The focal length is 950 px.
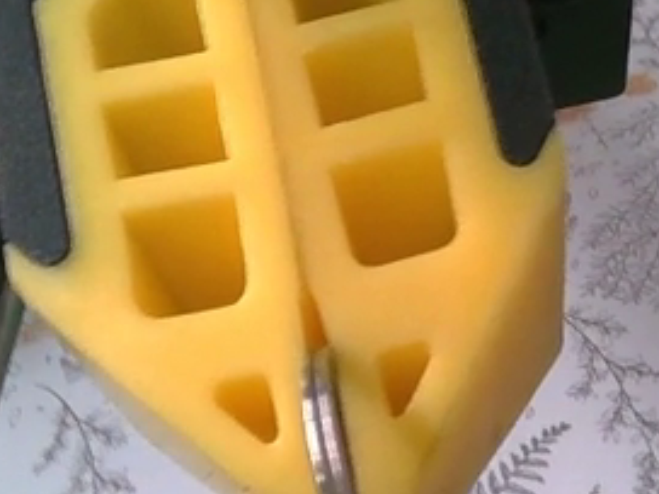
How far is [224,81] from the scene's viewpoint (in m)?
0.089

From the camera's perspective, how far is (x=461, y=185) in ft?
0.275

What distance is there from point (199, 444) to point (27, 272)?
2.2 centimetres

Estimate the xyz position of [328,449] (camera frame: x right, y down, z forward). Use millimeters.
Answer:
(0, 17, 78)

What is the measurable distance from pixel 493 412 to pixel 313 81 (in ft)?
0.115

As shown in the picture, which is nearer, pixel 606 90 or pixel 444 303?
pixel 444 303

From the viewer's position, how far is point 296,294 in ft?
0.272

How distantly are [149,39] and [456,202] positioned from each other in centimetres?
3.6

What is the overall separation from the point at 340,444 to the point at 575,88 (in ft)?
0.293

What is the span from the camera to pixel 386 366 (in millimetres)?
82

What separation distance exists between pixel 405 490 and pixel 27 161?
45mm

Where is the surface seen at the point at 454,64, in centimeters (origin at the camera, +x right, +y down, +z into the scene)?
(1.1, -1.7, 8.7)

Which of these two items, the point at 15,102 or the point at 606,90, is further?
the point at 606,90

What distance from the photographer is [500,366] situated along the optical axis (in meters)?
0.085

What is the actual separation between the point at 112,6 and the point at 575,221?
1.126 ft

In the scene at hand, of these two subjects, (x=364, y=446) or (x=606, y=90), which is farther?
(x=606, y=90)

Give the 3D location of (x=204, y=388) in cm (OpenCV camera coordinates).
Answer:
(-1.0, 1.2, 8.2)

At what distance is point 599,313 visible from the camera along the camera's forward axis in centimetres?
36.6

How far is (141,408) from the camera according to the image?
0.084m

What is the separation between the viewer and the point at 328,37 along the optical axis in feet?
0.292

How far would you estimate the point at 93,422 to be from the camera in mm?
401
